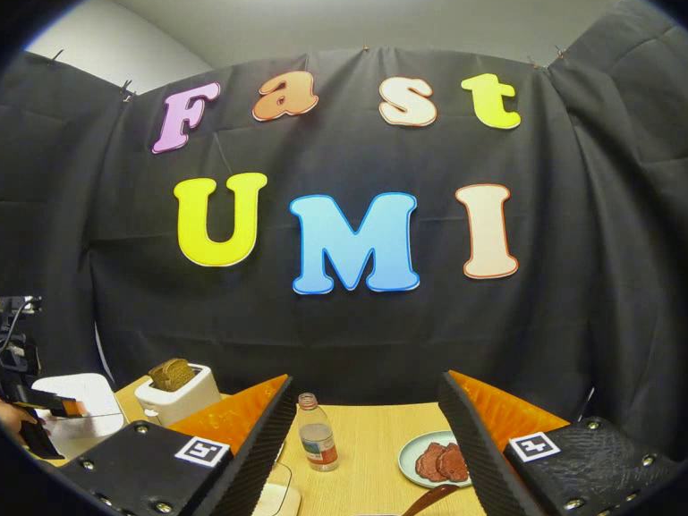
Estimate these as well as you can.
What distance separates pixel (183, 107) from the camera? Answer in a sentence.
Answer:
Pixel (183, 107) appears at a camera distance of 81.9cm.
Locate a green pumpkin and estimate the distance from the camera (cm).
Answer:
I can't find the green pumpkin in this picture.
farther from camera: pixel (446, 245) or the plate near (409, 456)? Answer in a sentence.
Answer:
For pixel (446, 245) versus the plate near (409, 456), the deeper object is pixel (446, 245).
